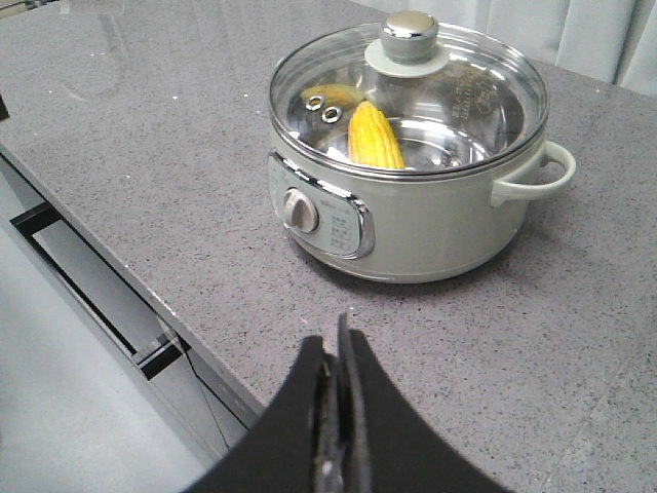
Suppose the rounded knob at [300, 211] was accidentally set down in the metal-rimmed lid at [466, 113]'s spot. To return it, should it go right or left in this view? Answer: left
A slot cut to match the width of the metal-rimmed lid is used for the rounded knob. Is the slot too wide or too narrow for it? Answer: too wide
Suppose a robot labels objects in order along a horizontal pass, and the rounded knob gets a later label than the metal-rimmed lid. Did it start at the left or right? Answer: right
Which word should not go in the gap of 'in real life, the metal-rimmed lid is ___ than the rounded knob', smaller or bigger? Answer: smaller
